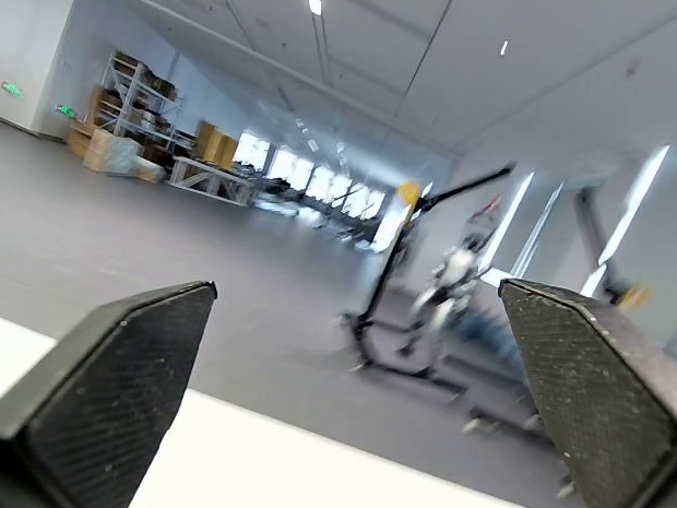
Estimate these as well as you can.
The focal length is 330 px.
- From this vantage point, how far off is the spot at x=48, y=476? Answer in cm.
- It's 4.9 centimetres away.
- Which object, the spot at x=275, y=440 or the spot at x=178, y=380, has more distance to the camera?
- The spot at x=275, y=440.
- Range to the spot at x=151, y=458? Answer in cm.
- 7.1 centimetres from the camera.
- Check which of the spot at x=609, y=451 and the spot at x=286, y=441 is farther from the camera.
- That would be the spot at x=286, y=441.
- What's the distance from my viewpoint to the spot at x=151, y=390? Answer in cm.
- It's roughly 7.2 centimetres from the lens.
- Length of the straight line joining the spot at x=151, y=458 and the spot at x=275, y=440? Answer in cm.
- They're about 40.5 centimetres apart.
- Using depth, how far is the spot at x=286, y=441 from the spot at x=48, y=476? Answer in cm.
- That's roughly 43.4 centimetres.
